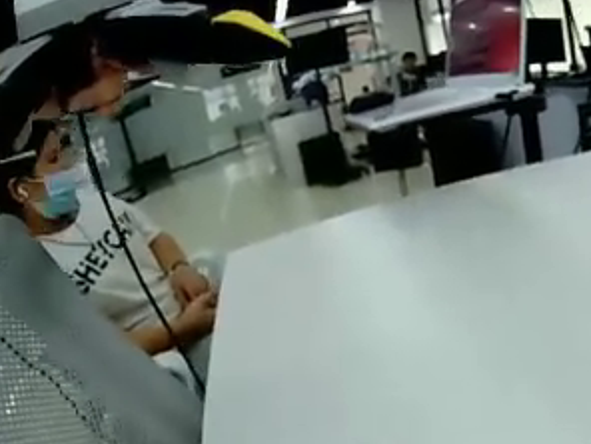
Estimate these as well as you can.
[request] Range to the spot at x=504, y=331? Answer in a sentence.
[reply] The camera is separated from the spot at x=504, y=331 by 241 mm.
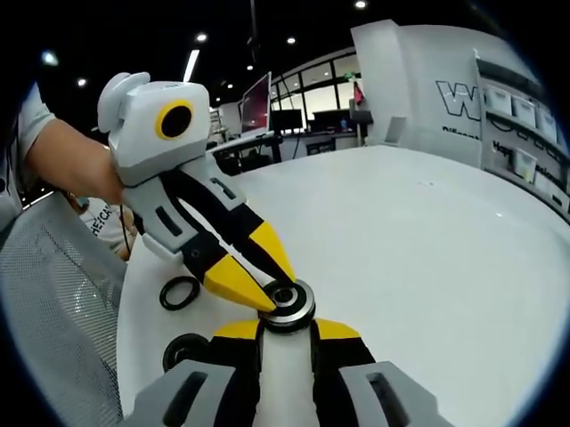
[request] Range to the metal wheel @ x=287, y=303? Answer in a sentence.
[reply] The camera is separated from the metal wheel @ x=287, y=303 by 120 mm.
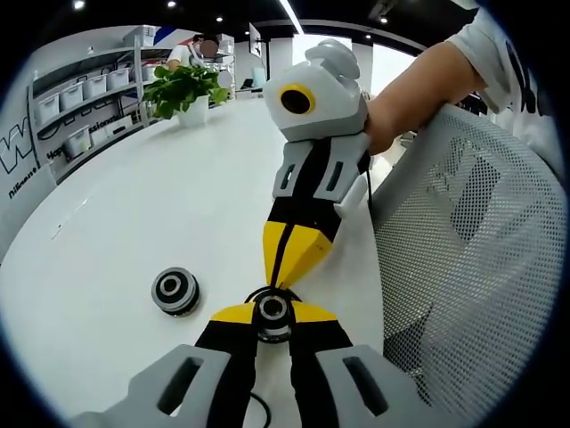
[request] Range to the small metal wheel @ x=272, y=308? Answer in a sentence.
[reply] The camera is separated from the small metal wheel @ x=272, y=308 by 127 mm.
